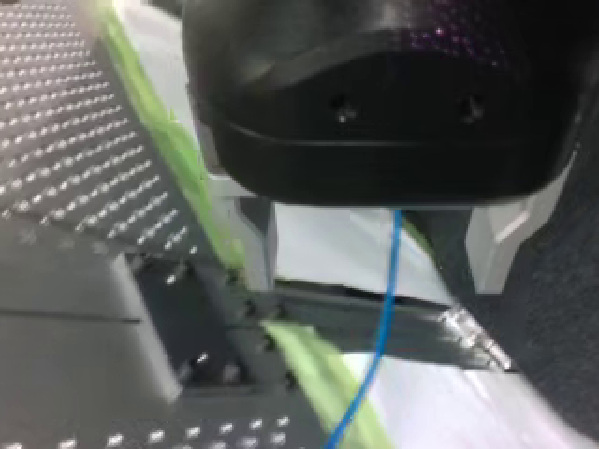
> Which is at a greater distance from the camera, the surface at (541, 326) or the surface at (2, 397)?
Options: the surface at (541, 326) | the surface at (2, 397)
the surface at (541, 326)
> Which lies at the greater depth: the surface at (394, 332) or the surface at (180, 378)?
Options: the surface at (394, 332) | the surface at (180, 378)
the surface at (394, 332)
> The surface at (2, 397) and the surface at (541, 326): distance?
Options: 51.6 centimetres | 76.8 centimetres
51.6 centimetres
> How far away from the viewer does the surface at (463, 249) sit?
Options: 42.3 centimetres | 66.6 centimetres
66.6 centimetres
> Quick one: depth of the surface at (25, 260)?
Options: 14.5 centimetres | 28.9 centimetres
28.9 centimetres
